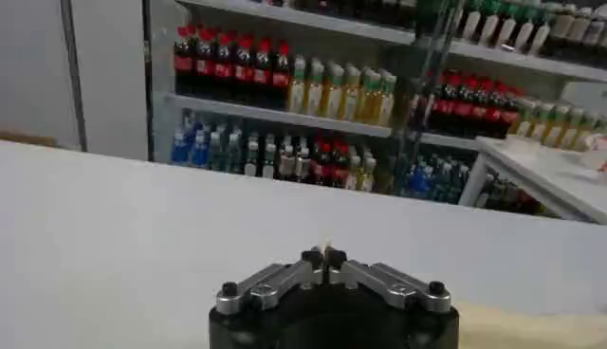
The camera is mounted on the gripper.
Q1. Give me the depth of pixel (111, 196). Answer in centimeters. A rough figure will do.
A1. 40

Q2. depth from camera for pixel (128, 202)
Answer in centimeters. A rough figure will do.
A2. 39

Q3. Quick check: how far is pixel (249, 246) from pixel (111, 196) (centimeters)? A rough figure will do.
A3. 20

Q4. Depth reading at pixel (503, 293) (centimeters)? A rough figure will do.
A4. 36

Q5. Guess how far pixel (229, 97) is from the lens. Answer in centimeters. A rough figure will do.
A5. 119

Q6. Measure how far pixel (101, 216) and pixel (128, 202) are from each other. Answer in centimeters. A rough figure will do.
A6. 4

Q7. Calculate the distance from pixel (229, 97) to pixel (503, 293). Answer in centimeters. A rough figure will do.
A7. 108

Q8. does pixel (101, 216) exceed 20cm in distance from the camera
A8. Yes.

